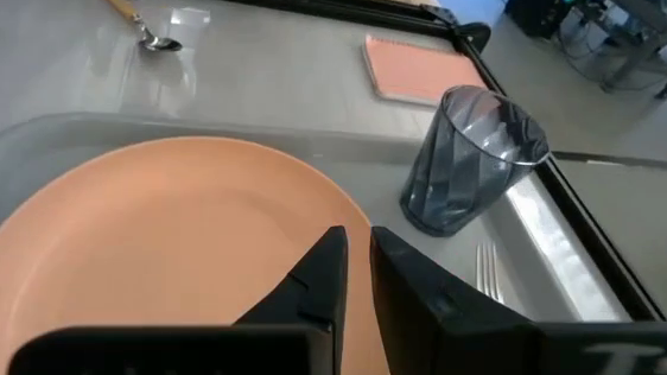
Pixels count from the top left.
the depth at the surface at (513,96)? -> About 226.7 cm from the camera.
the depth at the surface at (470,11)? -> About 292.7 cm from the camera.
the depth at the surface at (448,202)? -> About 31.3 cm from the camera.
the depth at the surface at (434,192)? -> About 31.6 cm from the camera.
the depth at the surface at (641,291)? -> About 36.3 cm from the camera.
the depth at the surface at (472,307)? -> About 6.2 cm from the camera.
